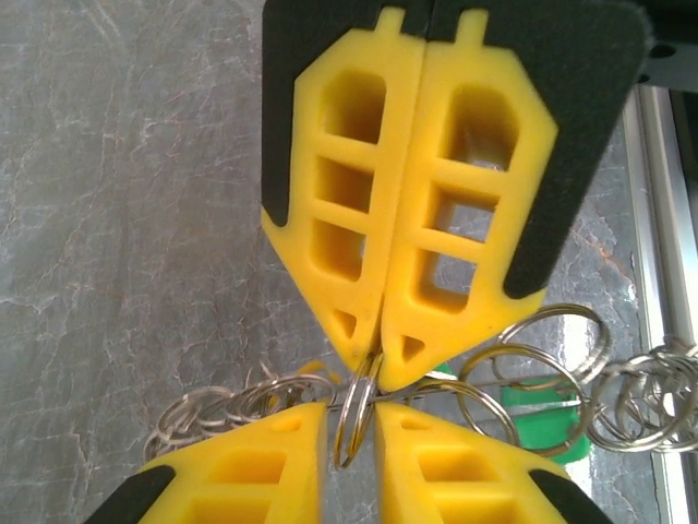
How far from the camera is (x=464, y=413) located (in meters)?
0.204

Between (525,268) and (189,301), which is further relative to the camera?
(189,301)

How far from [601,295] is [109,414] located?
27.4 centimetres

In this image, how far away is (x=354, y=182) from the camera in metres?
0.078

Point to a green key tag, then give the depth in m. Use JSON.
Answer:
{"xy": [545, 431], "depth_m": 0.198}

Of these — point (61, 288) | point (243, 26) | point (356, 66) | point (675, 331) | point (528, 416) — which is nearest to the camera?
point (356, 66)

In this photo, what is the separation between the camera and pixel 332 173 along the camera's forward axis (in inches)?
2.91

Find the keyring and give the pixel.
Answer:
(472, 385)

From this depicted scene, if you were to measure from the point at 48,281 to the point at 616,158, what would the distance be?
369mm

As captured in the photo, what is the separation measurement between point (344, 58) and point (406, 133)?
0.014 meters

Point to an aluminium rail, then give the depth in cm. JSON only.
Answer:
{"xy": [654, 218], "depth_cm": 25.2}

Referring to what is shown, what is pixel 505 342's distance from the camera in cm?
22.1

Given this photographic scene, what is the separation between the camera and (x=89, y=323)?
0.828 ft

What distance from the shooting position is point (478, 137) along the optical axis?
7.0cm

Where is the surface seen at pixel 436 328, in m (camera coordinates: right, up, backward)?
(0.016, -0.011, -0.074)

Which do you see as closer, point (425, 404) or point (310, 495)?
point (310, 495)

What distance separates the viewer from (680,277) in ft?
0.774

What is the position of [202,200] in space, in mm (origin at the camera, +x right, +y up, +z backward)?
(-94, 42, -286)

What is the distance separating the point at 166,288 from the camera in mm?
258

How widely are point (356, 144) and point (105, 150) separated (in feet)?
1.026
